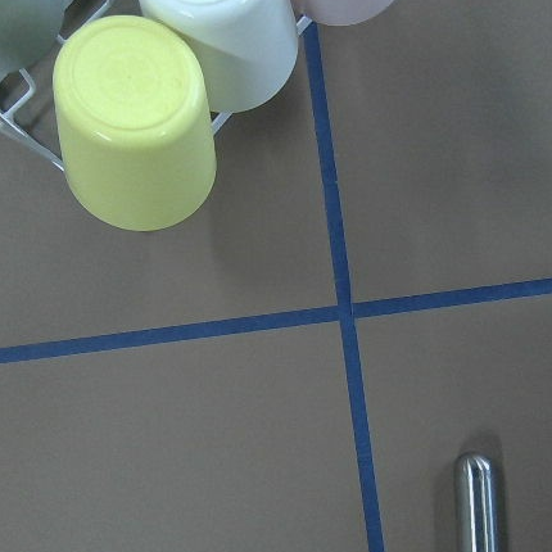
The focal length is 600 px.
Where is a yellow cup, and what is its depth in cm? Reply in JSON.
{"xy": [129, 80], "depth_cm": 23.1}
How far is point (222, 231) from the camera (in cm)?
38.4
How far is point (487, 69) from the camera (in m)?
0.38
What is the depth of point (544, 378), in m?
0.38
